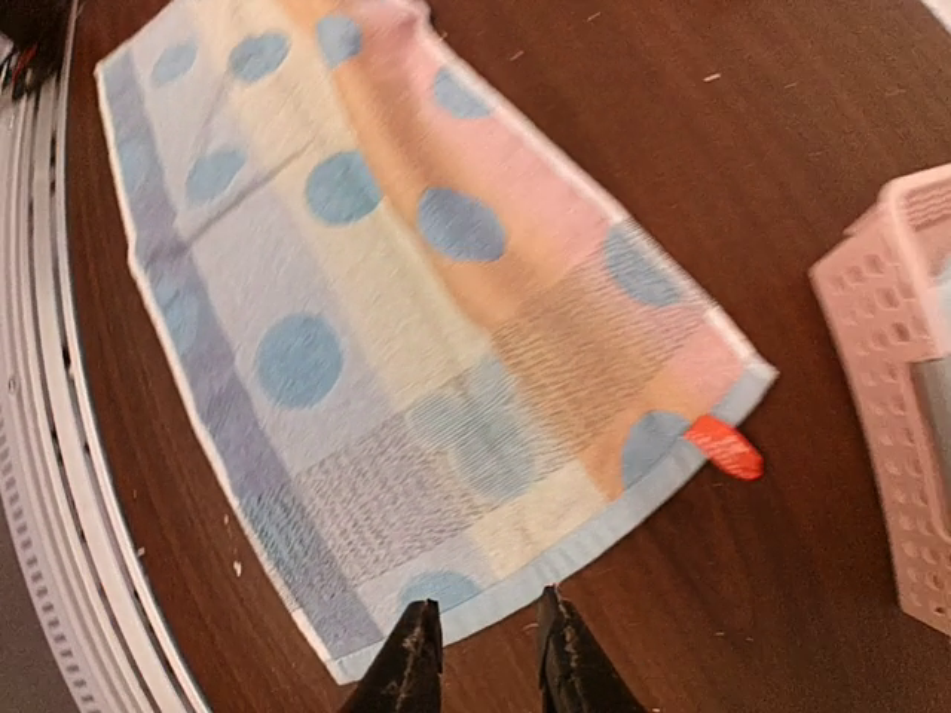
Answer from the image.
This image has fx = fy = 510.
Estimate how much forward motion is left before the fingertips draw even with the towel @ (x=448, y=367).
13.9 cm

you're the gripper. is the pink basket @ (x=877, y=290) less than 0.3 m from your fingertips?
yes

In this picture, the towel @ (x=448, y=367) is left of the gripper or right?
left

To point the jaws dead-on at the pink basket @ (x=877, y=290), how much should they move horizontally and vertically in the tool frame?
right: 15.7 cm, up: 4.7 cm

